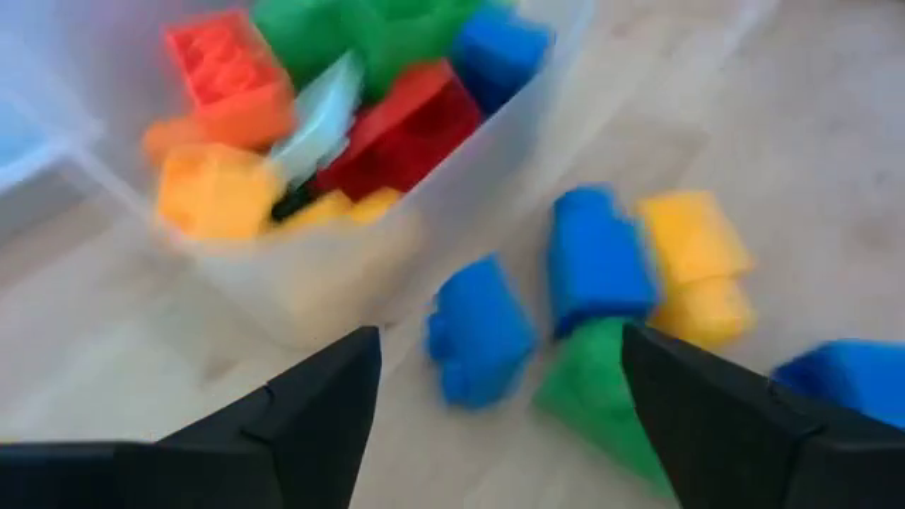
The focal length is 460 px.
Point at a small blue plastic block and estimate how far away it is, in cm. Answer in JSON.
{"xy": [478, 330], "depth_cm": 14.6}
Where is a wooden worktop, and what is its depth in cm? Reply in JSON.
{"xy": [836, 156], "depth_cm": 26.8}
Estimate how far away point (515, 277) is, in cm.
20.6
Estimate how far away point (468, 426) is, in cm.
17.0
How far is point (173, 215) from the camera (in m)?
0.153
